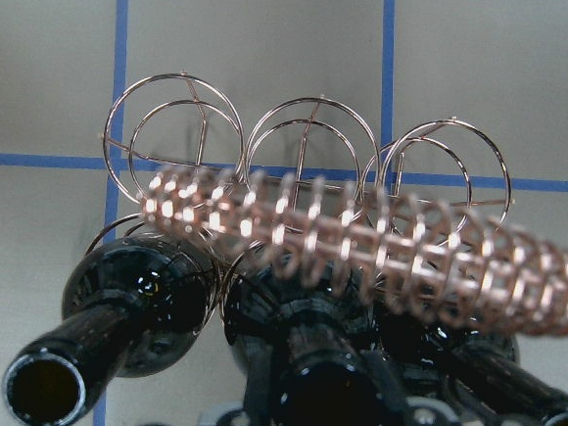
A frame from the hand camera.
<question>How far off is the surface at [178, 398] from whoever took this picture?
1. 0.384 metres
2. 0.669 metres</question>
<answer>1. 0.384 metres</answer>
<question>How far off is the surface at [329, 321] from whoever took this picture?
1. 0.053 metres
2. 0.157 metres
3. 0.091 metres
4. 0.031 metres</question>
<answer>2. 0.157 metres</answer>
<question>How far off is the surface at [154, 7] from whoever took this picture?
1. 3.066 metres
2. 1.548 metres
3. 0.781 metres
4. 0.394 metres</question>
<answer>4. 0.394 metres</answer>
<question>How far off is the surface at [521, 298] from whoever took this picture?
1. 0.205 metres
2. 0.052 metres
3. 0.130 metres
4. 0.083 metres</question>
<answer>4. 0.083 metres</answer>
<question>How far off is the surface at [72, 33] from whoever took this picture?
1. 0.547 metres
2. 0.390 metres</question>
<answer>2. 0.390 metres</answer>
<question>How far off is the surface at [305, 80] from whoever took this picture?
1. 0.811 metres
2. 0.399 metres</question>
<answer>2. 0.399 metres</answer>
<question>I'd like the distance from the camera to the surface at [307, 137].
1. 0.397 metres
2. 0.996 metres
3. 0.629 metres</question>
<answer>1. 0.397 metres</answer>
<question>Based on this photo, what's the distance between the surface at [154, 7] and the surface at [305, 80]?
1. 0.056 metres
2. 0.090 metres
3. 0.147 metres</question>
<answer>3. 0.147 metres</answer>
